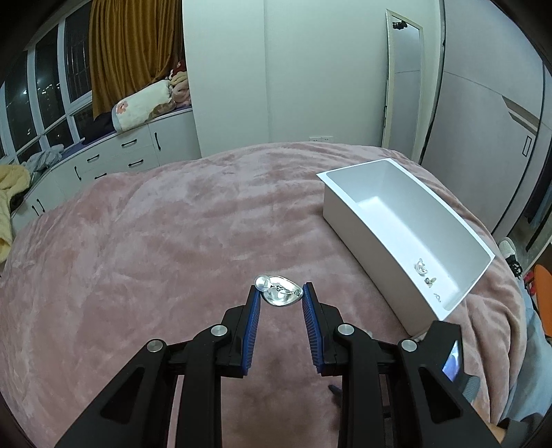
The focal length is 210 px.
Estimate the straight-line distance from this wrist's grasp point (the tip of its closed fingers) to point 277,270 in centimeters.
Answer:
19.5

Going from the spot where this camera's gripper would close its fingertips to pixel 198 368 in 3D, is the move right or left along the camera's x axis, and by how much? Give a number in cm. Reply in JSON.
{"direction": "left", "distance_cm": 2.5}

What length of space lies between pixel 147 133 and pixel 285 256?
4.569 feet

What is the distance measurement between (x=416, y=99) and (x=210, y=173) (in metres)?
1.615

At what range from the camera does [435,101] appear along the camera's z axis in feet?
3.598

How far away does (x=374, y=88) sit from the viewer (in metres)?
1.033

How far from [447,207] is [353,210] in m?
0.187

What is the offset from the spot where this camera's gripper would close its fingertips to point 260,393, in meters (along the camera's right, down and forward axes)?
(-0.021, 0.153, 0.074)

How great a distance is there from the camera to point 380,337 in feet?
0.792

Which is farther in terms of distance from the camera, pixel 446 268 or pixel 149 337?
pixel 446 268

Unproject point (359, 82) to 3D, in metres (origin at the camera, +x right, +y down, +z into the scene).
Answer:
(0.513, -0.974, 1.001)

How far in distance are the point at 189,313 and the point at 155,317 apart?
0.056 metres

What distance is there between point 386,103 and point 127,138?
5.885 feet

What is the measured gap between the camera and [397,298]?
0.824 feet

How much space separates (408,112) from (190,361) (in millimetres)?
1847

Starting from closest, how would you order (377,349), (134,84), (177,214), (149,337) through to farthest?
(377,349), (149,337), (177,214), (134,84)

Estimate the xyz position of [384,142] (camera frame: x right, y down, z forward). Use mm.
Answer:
(754, -675, 1260)

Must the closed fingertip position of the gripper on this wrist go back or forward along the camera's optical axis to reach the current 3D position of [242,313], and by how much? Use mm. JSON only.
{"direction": "back", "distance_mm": 39}

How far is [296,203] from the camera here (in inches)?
16.59

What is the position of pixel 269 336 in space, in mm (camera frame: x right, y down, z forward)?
(-11, 130, 256)

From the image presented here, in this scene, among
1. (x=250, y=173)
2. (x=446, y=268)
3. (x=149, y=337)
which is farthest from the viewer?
(x=250, y=173)

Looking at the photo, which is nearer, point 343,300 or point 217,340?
point 217,340

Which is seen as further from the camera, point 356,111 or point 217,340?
point 356,111

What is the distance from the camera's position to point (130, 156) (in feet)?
3.866

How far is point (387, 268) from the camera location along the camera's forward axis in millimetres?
256

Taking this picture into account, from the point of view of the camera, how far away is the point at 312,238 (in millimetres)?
368

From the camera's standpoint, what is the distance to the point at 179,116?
43.52 inches
